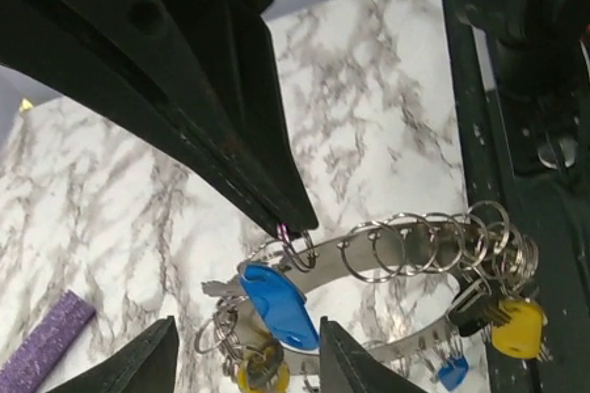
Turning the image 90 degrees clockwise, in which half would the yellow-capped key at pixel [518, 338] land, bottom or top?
Bottom
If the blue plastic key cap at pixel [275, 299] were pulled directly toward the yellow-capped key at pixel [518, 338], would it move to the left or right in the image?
Right
